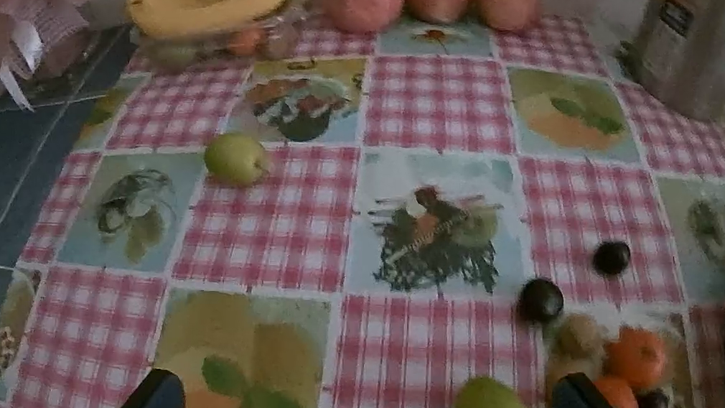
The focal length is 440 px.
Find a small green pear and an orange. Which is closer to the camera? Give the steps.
Small green pear: pixel (234, 157), depth ~ 30.0 cm
Orange: pixel (637, 358), depth ~ 21.3 cm
Comparison: 21.3 < 30.0
Closer: orange
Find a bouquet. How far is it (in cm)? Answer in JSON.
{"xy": [15, 24], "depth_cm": 30.9}
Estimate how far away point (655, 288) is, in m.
0.262
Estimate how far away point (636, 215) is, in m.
0.294
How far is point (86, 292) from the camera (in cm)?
28.4
